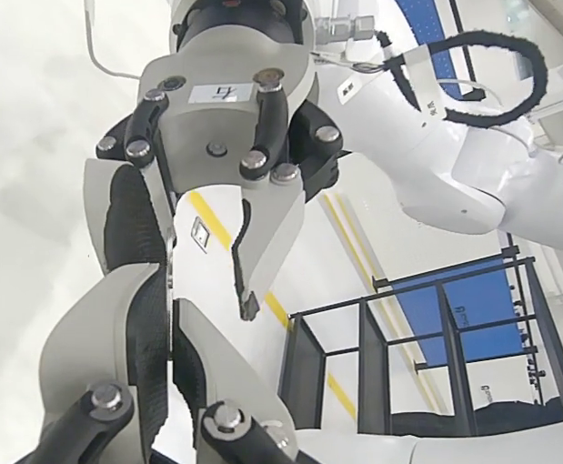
From where the picture was taken, the point at (443, 294) is about 2272 millimetres away.
The distance between the lens and the point at (316, 287) is 3278 millimetres.
The point at (8, 409) lies at roughly 217 millimetres from the camera.
Of the point at (79, 161) and the point at (272, 297), the one with the larger depth is the point at (272, 297).
Given the point at (267, 164) and the point at (470, 455), the farther one from the lens is the point at (470, 455).
Measured point to point, the point at (267, 164) and the point at (272, 297) are 2406 millimetres apart.
